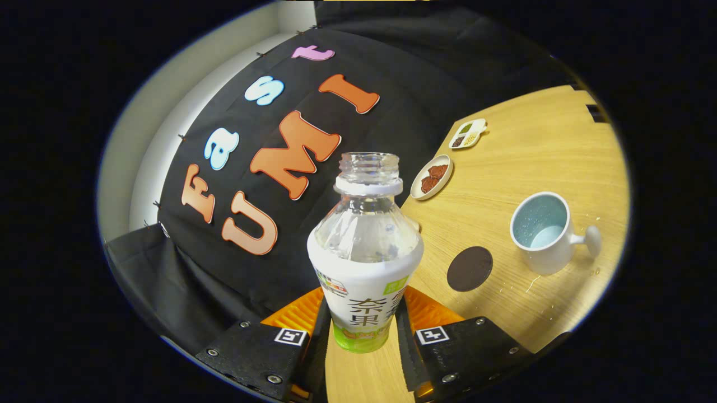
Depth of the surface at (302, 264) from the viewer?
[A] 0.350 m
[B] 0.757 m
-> [B]
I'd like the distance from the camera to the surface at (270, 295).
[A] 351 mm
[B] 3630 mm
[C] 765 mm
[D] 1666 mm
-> [C]
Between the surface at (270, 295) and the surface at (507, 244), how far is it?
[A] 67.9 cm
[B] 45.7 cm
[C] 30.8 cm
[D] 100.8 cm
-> [D]
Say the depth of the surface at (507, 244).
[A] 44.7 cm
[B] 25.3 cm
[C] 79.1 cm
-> [B]
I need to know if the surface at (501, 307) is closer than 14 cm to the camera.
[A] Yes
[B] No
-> [B]
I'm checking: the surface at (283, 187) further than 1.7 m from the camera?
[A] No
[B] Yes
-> [A]
